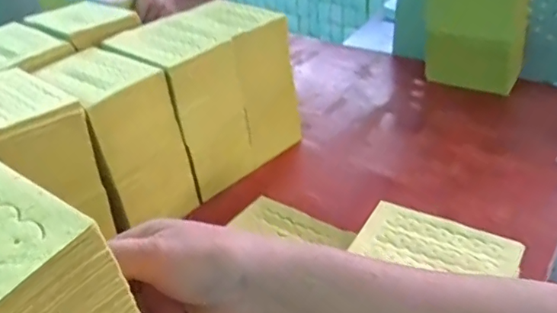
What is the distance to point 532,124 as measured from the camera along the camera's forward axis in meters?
1.010

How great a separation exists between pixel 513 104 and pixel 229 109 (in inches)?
22.76

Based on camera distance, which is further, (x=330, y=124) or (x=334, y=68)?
(x=334, y=68)

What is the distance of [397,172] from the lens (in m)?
0.827

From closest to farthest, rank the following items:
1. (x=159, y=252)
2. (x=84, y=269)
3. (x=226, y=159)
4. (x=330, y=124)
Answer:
(x=84, y=269) → (x=159, y=252) → (x=226, y=159) → (x=330, y=124)

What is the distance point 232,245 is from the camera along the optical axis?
298 millimetres

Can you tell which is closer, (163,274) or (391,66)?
(163,274)

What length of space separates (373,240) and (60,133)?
0.364 m

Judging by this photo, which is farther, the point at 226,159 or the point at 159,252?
the point at 226,159

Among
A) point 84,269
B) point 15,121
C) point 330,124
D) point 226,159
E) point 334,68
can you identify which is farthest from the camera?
point 334,68

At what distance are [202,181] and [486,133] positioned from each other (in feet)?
1.669

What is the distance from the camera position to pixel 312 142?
0.893m

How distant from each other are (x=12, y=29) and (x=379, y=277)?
73.2 cm

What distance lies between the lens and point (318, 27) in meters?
2.604

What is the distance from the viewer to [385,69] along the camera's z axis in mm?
1049

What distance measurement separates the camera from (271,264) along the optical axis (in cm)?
29.7

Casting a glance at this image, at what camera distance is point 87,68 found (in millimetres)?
677

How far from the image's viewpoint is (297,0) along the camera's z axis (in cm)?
259.6

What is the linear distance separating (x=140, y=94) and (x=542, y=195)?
1.876 ft

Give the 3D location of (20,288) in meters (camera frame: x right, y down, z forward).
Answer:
(-0.101, 0.051, 0.204)

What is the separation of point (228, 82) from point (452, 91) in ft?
1.595

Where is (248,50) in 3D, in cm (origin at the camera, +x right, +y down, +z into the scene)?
(-4.3, -15.1, 74.6)

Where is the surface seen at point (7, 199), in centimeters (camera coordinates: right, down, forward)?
(-12.4, 2.0, 24.1)
